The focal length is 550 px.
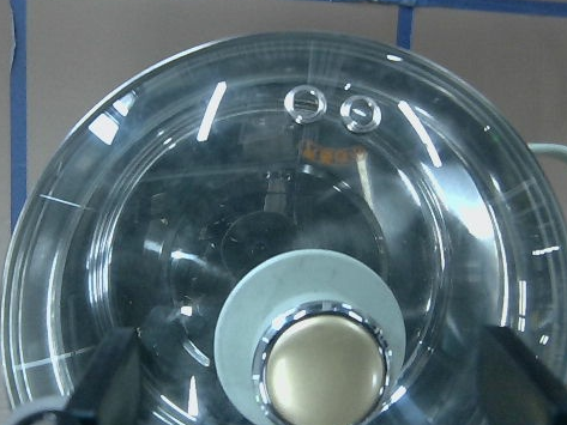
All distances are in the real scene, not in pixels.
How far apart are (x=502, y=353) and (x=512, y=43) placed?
0.922 feet

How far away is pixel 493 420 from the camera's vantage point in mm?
138

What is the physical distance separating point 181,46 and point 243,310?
0.222m

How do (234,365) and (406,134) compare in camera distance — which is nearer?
(234,365)

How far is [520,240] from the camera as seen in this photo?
0.683ft

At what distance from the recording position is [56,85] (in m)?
0.322

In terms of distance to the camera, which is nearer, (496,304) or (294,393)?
(294,393)

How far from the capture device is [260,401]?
0.489 feet

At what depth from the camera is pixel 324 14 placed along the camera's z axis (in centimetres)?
34.3

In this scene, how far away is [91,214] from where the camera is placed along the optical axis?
192mm

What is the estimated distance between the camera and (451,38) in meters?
0.354

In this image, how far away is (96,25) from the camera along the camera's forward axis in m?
0.324

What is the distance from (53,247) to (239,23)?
20.2cm

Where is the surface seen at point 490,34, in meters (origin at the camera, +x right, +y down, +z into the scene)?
(0.131, -0.113, 0.357)

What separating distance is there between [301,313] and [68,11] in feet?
0.862

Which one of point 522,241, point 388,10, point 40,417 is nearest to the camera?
point 40,417

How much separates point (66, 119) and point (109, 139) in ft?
0.503

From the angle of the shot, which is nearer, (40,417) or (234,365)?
(40,417)

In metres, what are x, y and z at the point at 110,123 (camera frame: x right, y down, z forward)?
(-0.059, -0.030, 0.188)

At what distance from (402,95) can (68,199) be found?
12.3 centimetres

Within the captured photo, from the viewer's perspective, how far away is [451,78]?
0.644ft

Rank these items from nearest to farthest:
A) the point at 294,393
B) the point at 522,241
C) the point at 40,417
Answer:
the point at 40,417 → the point at 294,393 → the point at 522,241

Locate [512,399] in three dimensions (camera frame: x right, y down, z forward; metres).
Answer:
(0.052, 0.043, 0.128)
